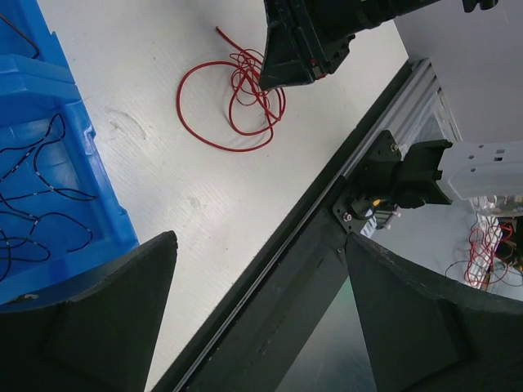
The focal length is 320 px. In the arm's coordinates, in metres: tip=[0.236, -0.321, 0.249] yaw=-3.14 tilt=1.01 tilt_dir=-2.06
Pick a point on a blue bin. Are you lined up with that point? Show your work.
Blue bin: at (64, 224)
Where the gripper would land if lowered straight down: (130, 209)
Offset right in the image ≈ -0.061 m
Offset up in the image ≈ -0.011 m
Image right, in the arm's axes = (cos(yaw), sin(yaw)) = (cos(-3.14), sin(-3.14)) = (-1.000, -0.002)
Image up, in the arm's axes = (-sin(yaw), cos(yaw)) = (0.002, -1.000)
Move = offset right · image right + offset up · image up = -0.061 · (-1.000, -0.002) + (-0.011) · (0.002, -1.000) = (0.061, 0.011) m
New position = tip + move = (0.236, -0.321) + (0.061, 0.011) = (0.297, -0.310) m
Distance to move = √(0.061² + 0.011²) = 0.062 m
Lined up (within 0.02 m)? 0.062 ≥ 0.02, so no
